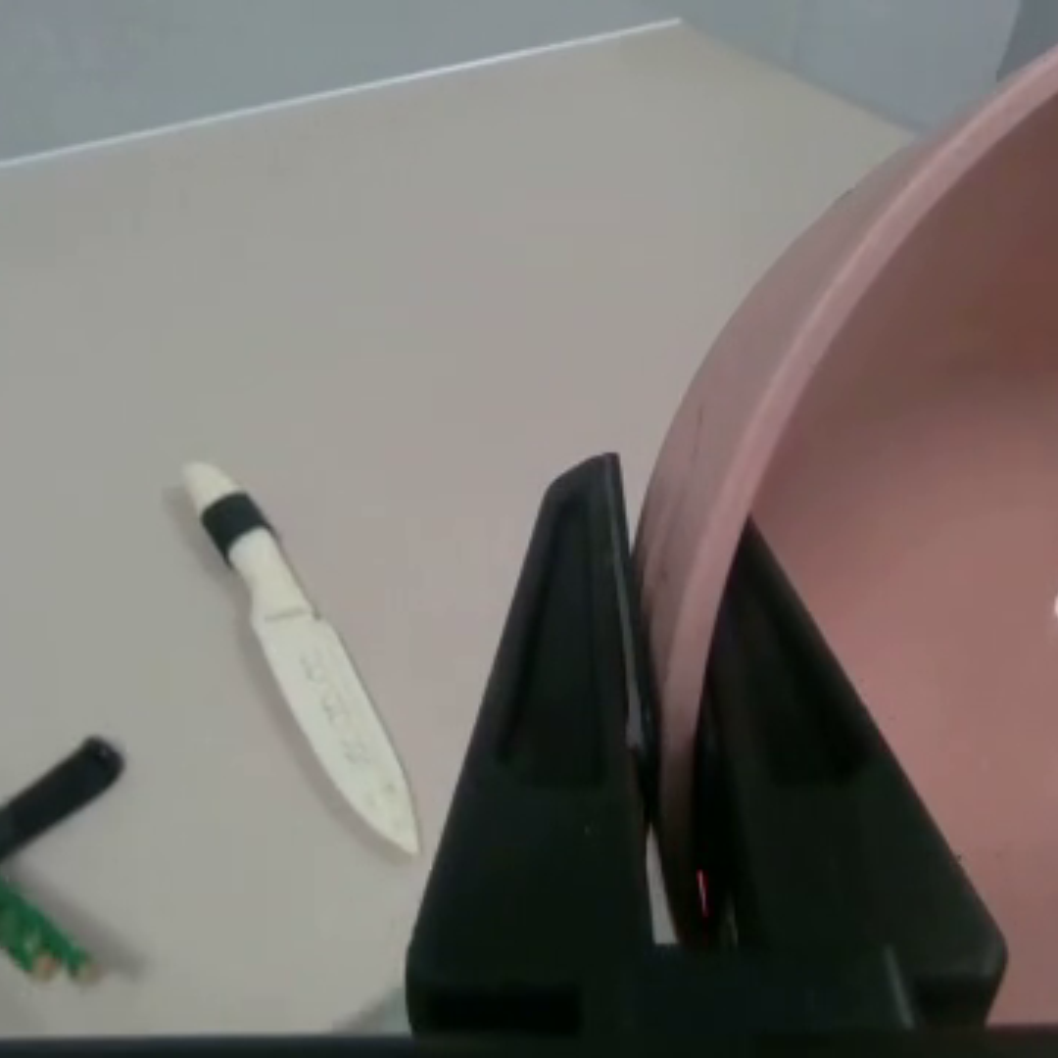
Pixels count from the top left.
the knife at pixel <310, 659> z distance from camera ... 35 centimetres
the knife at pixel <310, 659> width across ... 3 centimetres
